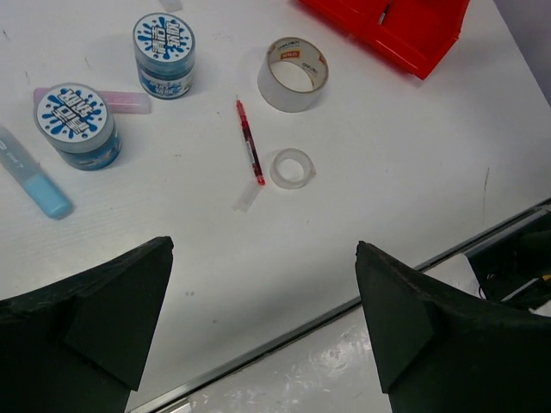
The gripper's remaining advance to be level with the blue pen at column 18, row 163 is 16.6 cm.
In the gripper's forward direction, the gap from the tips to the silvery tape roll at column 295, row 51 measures 37.1 cm.
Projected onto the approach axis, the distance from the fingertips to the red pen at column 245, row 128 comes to 26.7 cm.
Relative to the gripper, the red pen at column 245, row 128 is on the left.
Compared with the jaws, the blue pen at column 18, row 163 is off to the left.
